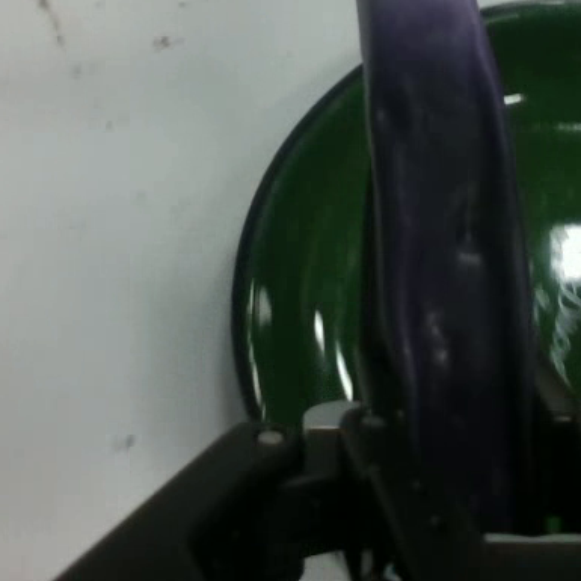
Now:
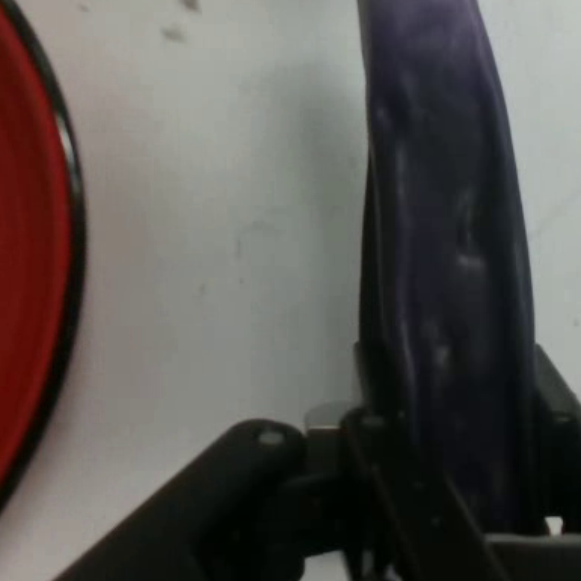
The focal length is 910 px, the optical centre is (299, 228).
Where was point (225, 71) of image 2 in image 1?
out of view
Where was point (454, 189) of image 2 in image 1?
moved
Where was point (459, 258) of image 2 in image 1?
moved
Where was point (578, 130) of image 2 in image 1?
out of view
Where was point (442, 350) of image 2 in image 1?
moved
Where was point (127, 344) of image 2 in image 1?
out of view
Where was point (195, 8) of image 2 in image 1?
out of view
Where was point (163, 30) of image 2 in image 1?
out of view
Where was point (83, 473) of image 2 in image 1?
out of view
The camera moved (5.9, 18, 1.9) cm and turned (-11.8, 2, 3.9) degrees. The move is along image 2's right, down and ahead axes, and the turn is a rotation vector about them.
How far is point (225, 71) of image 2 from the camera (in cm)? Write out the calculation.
Same point in image 1: out of view, so can't triangulate
Depth ≈ 26.7 cm
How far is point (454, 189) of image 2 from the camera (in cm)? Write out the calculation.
Same point in image 1: it moved, so can't triangulate
Depth ≈ 15.8 cm
